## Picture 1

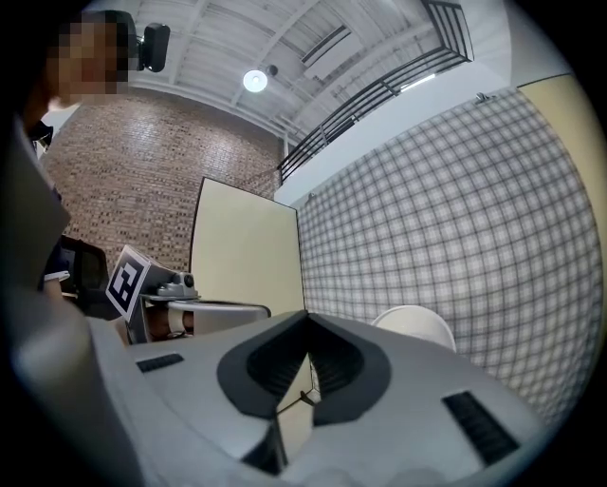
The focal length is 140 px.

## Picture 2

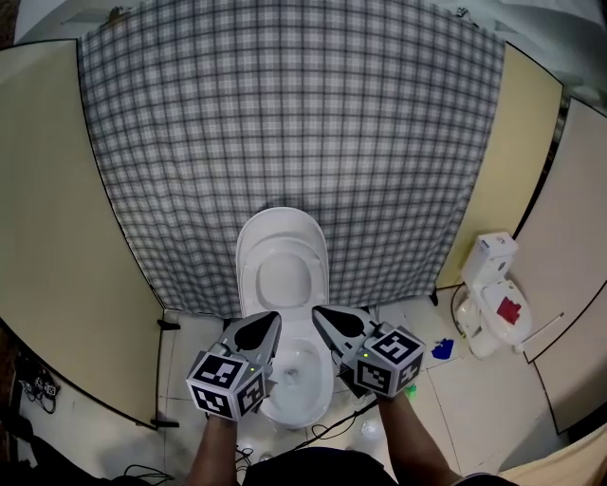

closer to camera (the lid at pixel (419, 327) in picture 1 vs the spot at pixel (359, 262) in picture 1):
lid at pixel (419, 327) in picture 1
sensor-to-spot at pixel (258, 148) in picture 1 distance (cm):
319
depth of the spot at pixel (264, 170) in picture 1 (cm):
320
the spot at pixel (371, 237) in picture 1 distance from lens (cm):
74
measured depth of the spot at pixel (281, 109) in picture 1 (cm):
306
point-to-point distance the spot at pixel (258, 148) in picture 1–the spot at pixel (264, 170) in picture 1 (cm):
65
